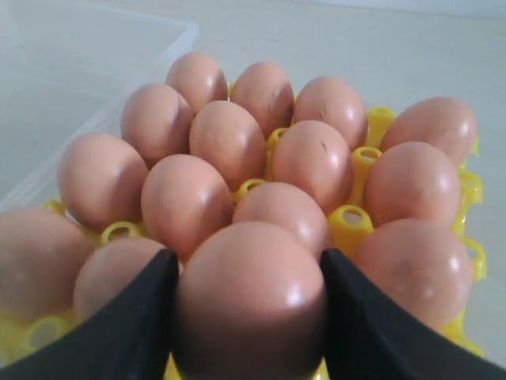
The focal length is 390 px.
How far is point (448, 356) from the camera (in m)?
0.067
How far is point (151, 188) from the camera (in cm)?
16.5
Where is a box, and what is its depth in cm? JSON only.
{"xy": [74, 57], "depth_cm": 38.3}
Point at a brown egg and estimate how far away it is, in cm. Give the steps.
Pixel: (250, 300)
Edge pixels: (176, 298), (325, 302)
Size in the image = sqrt((325 - 176)^2 + (302 - 298)^2) = 149 px
Physical size: about 3.7 cm
Distance = focal length * physical size / size in the image = 390 * 3.7 / 149 = 9.7 cm
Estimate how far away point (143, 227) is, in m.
0.177
